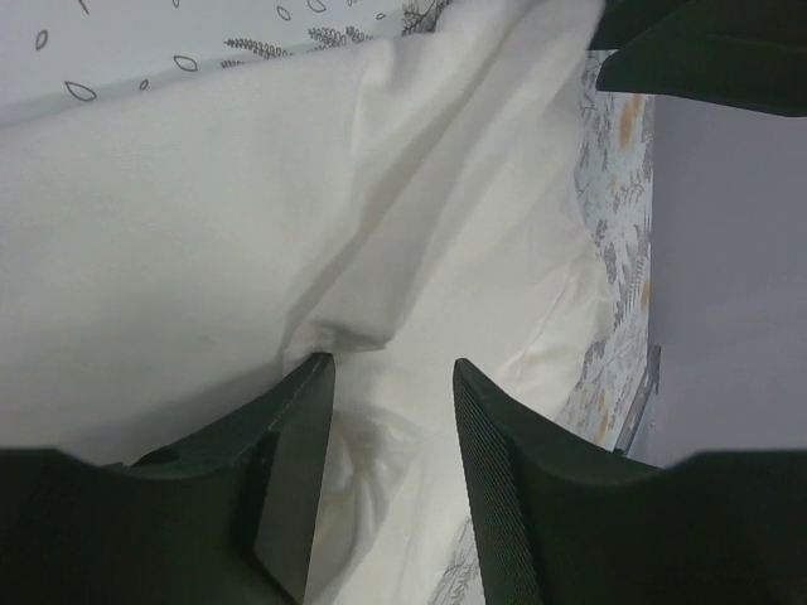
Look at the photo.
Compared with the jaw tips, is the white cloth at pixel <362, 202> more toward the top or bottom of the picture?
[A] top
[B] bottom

[A] top

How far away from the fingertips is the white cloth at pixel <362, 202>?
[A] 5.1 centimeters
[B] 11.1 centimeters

[A] 5.1 centimeters

